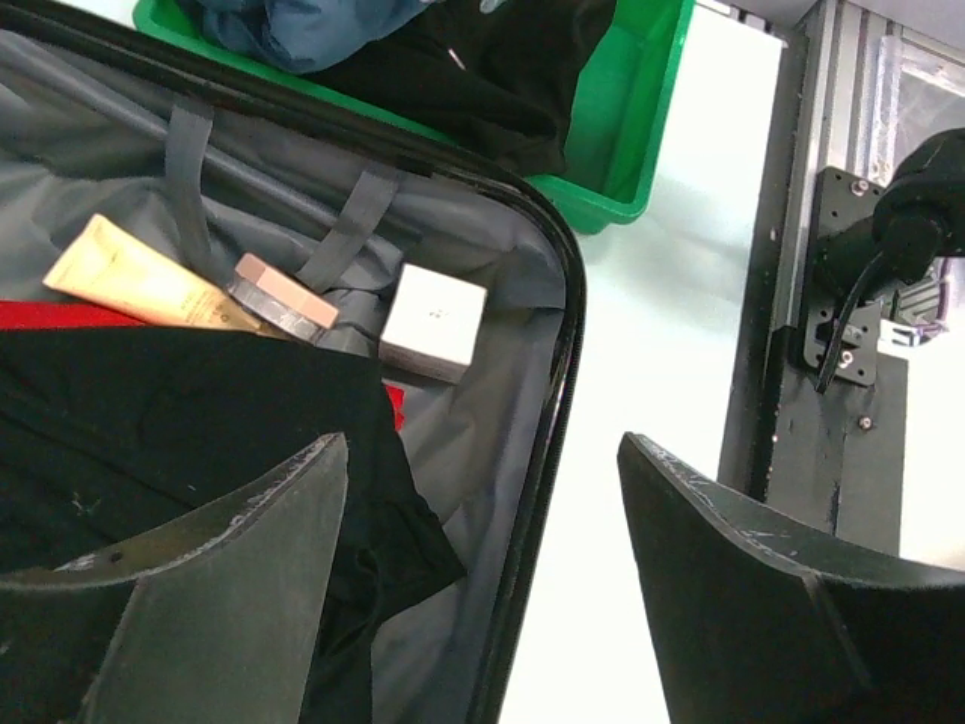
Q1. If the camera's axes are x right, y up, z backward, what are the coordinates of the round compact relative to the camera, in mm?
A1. (-116, 40, -336)

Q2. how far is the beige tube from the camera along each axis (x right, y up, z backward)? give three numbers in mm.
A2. (-211, 54, -359)

